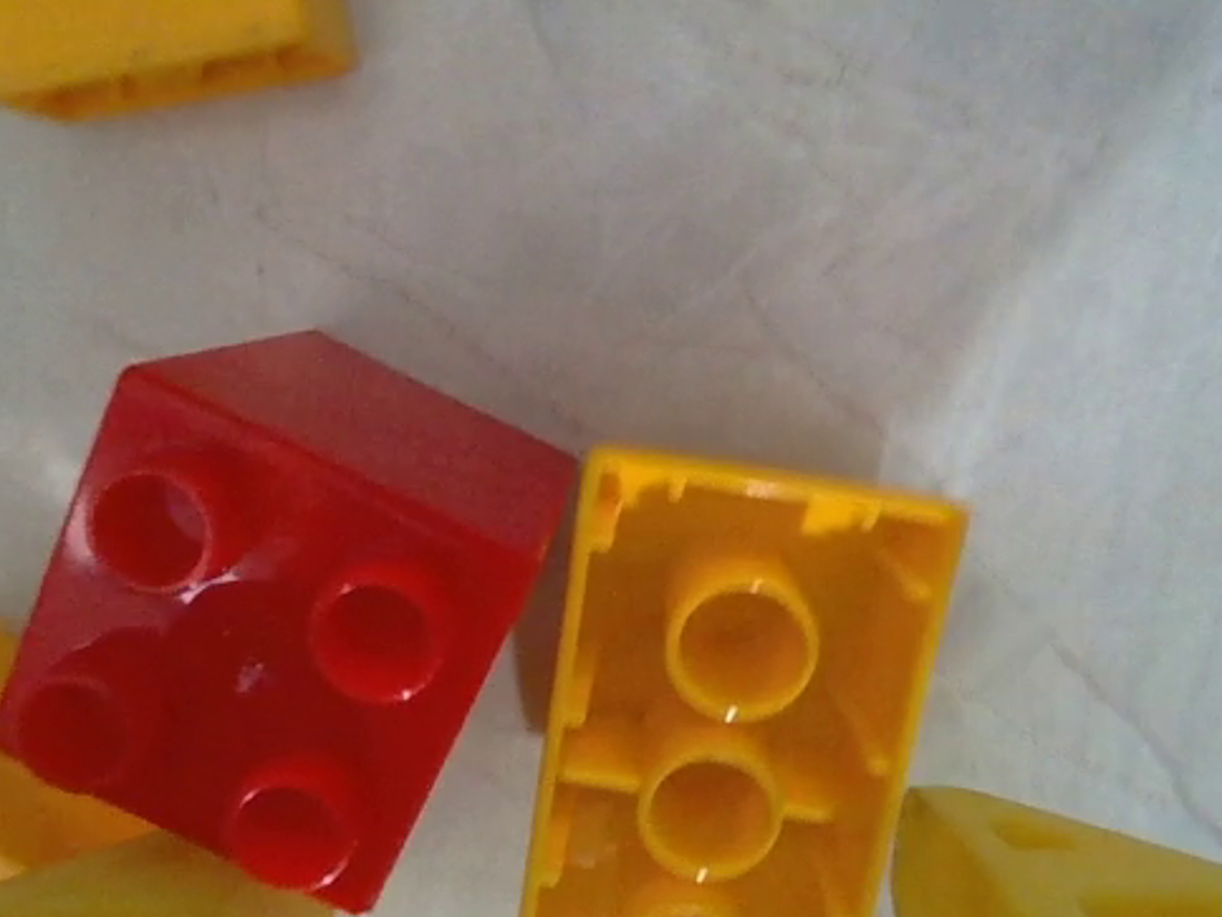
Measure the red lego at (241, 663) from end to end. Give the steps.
Physical size ≈ 4.5 cm
Endpoints: (167, 827), (379, 365)
Size in the image = √((379 - 167)² + (827 - 365)²) = 508 px
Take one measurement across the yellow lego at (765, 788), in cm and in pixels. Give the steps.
Physical size ≈ 3.1 cm
Endpoints: (547, 757), (897, 808)
Size in the image = √((897 - 547)² + (808 - 757)²) = 354 px
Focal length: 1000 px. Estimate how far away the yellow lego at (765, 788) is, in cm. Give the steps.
Distance from the camera = focal length · physical size / size in the image = 1000 · 3.1 / 354 = 8.8 cm
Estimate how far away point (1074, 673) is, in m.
0.106
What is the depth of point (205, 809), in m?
0.071
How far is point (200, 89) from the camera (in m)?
0.095
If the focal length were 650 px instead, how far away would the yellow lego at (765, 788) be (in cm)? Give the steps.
Distance from the camera = focal length · physical size / size in the image = 650 · 3.1 / 354 = 5.7 cm
